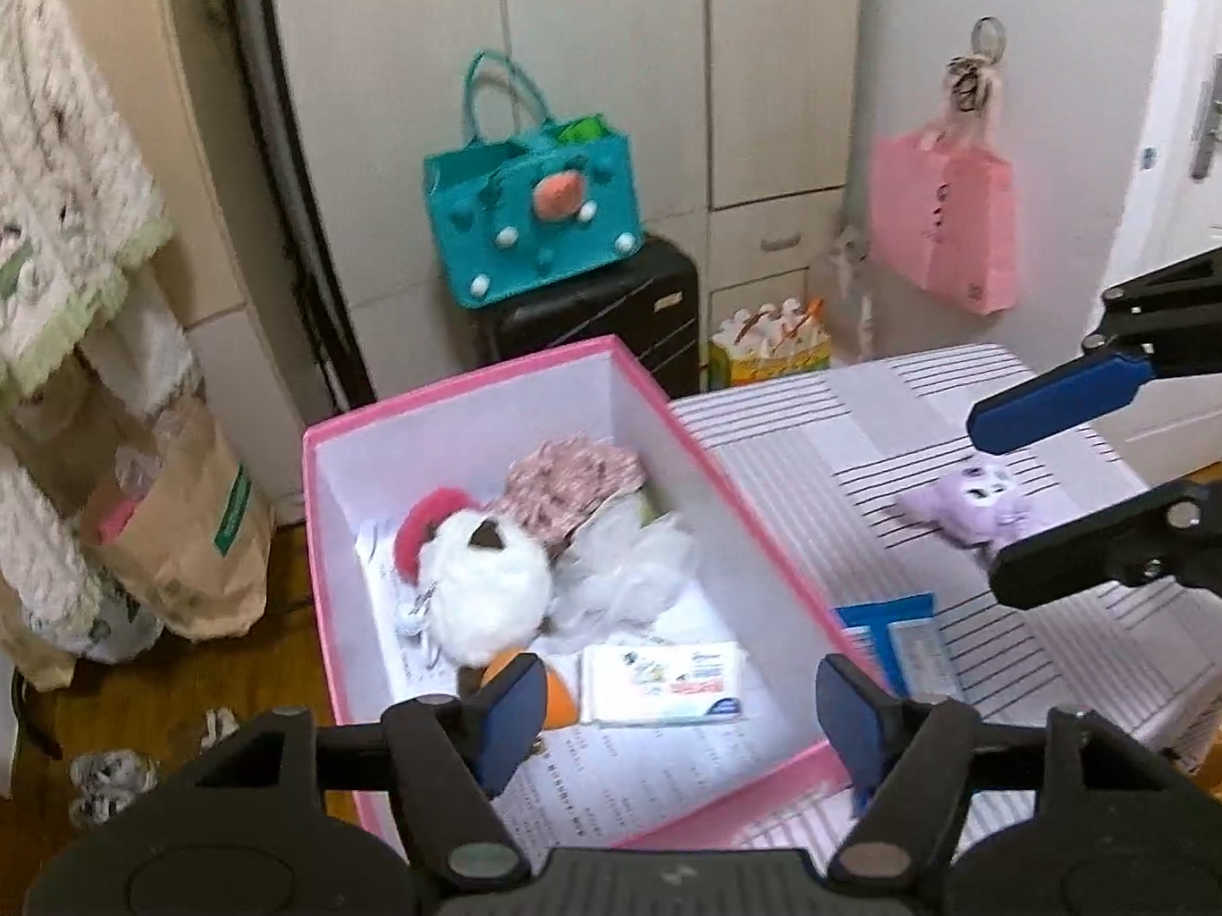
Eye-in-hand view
<question>Is the width of the white plush at [490, 599] under 2.8 centimetres?
Options: No | Yes</question>
<answer>No</answer>
<question>Would the small white tissue packet at [629, 684] be too wide to fit between fingers spread 9.7 centimetres apart?
Options: No | Yes</question>
<answer>No</answer>
<question>In the camera's frame, what displacement brings the white plush at [490, 599] to where the small white tissue packet at [629, 684] is? Give left/right, up/down and forward/back.
Options: 7 centimetres to the left, 4 centimetres down, 1 centimetre forward | 7 centimetres to the left, 4 centimetres up, 1 centimetre forward | 7 centimetres to the right, 4 centimetres down, 1 centimetre forward | 7 centimetres to the right, 4 centimetres up, 1 centimetre forward</question>
<answer>7 centimetres to the right, 4 centimetres down, 1 centimetre forward</answer>
<question>What depth direction, closer to the camera or farther from it, takes the white plush at [490, 599] to the black suitcase at [639, 300]?
Options: closer | farther</question>
<answer>farther</answer>
<question>The white plush at [490, 599] stays where it is. Does the black suitcase at [639, 300] need to move up or down in the image to get there?
Options: up | down</question>
<answer>down</answer>
